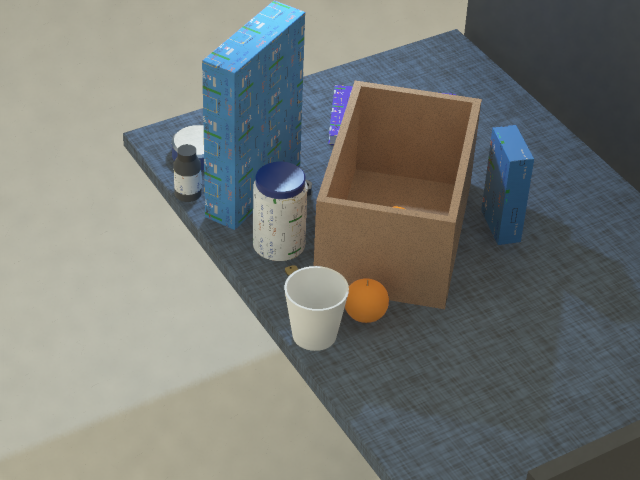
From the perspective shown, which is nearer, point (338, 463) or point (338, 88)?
point (338, 88)

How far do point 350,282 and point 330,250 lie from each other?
0.066 metres

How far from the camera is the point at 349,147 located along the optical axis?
2391 mm

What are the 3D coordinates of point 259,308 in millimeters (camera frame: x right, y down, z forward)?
(-89, 101, 2281)

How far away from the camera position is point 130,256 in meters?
3.435

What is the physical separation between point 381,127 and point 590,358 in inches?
20.10

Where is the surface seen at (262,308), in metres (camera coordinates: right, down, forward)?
(-0.085, 0.101, 2.280)

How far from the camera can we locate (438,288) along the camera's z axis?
2.267 metres

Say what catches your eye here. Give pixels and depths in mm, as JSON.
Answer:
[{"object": "bottle", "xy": [187, 174], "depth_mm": 2416}, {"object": "box", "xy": [507, 184], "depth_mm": 2320}]

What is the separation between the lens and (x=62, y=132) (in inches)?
147.98

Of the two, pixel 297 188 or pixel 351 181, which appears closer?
pixel 297 188

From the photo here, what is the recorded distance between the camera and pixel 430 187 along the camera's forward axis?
249.7cm

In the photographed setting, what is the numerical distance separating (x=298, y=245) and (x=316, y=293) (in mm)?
132

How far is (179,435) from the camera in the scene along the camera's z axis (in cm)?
305.2

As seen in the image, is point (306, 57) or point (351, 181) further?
point (306, 57)

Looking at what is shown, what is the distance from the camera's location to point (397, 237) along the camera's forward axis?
2218mm

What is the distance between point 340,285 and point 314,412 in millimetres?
947

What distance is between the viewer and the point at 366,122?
2.458m
